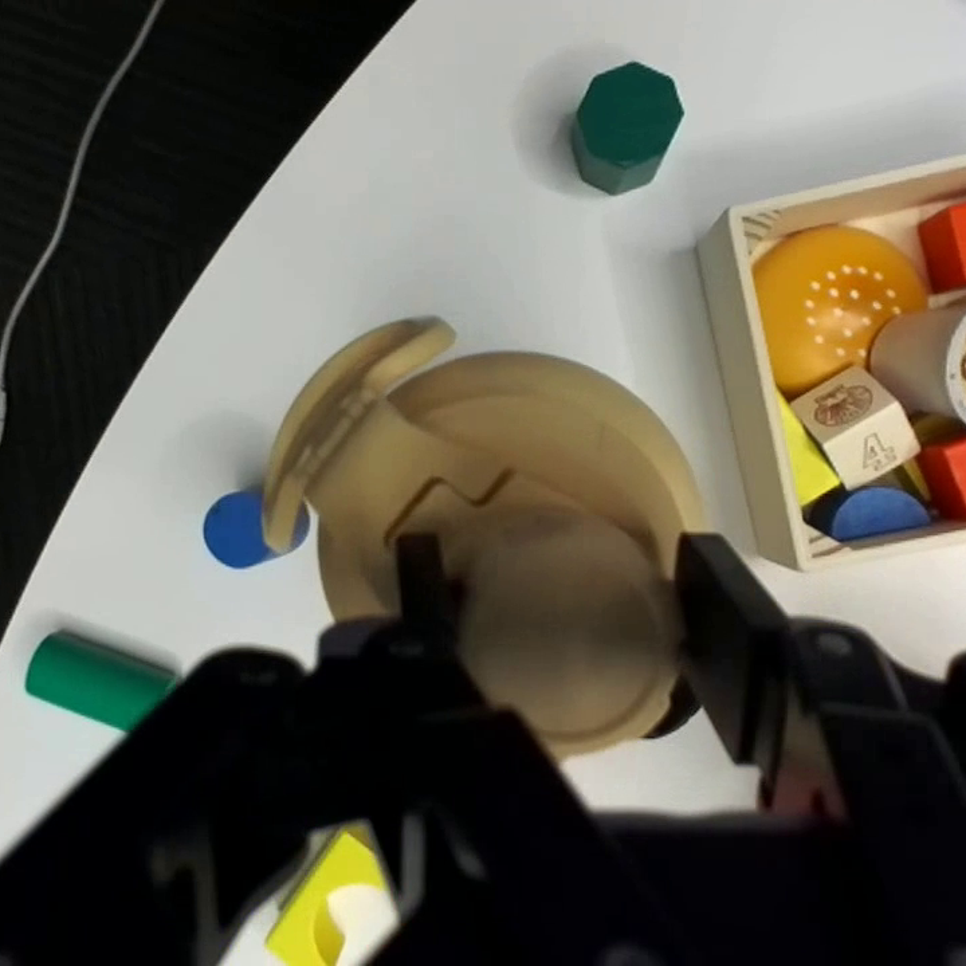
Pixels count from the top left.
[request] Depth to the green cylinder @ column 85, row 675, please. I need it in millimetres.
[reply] approximately 425 mm
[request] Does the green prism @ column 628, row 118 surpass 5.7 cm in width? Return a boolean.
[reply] false
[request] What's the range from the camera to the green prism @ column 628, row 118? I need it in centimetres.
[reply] approximately 37.1 cm
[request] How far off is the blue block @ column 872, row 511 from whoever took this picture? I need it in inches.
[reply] approximately 14.6 in
